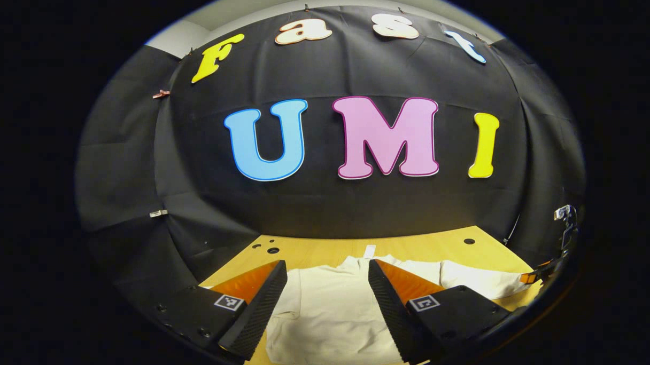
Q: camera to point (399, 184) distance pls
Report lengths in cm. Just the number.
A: 58.4
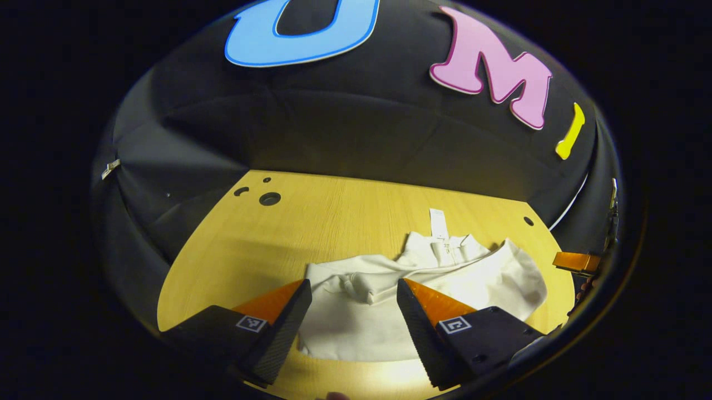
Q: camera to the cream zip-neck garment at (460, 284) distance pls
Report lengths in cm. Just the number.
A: 24.8
